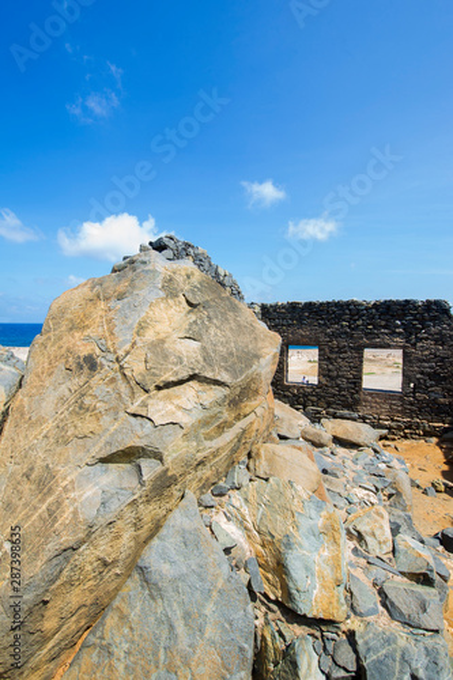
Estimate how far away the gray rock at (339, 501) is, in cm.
418.9
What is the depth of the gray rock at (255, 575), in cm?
298.4
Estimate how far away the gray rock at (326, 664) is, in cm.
257.0
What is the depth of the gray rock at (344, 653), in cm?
258.4
